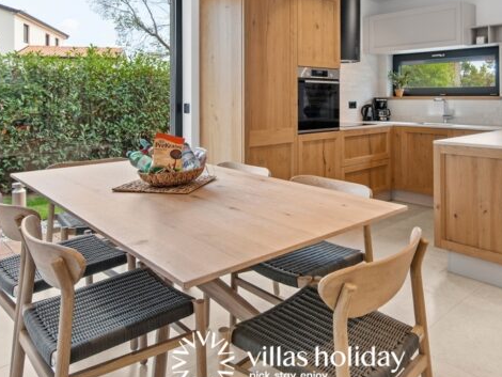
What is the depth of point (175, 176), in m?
1.92
